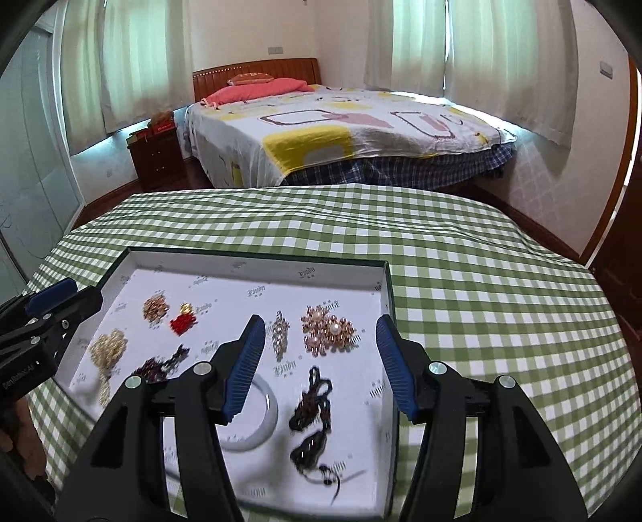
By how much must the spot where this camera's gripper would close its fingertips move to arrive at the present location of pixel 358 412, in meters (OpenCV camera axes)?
(0.026, 0.077, 0.028)

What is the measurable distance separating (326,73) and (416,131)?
7.165ft

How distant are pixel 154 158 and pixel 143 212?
5.861 ft

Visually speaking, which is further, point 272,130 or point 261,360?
point 272,130

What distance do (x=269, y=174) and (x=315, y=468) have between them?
0.492 m

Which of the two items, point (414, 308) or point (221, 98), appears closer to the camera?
point (414, 308)

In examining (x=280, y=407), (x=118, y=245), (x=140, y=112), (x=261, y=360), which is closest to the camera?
(x=280, y=407)

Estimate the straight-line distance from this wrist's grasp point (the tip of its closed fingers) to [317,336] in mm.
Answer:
76

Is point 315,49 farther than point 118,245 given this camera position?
Yes

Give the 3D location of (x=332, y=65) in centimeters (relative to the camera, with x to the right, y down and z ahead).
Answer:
(12.5, -203.6, 202.4)

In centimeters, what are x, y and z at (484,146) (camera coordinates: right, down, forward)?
(76.8, -52.5, 88.4)

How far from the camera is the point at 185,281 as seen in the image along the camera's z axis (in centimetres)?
26.1

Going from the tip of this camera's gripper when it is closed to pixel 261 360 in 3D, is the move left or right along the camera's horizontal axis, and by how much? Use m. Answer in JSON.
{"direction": "left", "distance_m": 0.051}

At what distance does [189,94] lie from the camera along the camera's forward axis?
1650mm

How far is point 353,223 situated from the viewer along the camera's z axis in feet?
1.068

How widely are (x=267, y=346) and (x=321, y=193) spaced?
12.02 inches

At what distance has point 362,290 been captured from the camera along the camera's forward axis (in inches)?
9.65

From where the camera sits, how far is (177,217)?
37.9cm

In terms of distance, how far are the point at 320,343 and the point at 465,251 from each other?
0.720 ft

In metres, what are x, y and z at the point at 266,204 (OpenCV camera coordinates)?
(-0.093, -0.092, 0.409)

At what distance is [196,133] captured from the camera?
4.232 feet

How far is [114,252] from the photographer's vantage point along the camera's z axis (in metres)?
0.314

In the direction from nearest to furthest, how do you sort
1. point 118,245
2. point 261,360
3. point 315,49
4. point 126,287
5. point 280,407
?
point 280,407 < point 261,360 < point 126,287 < point 118,245 < point 315,49

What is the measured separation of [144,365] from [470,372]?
29.5 cm

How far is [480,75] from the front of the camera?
91.5 cm

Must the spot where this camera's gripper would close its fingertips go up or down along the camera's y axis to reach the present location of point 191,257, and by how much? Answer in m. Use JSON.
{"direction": "up", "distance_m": 0.038}

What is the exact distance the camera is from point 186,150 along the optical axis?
196.8cm
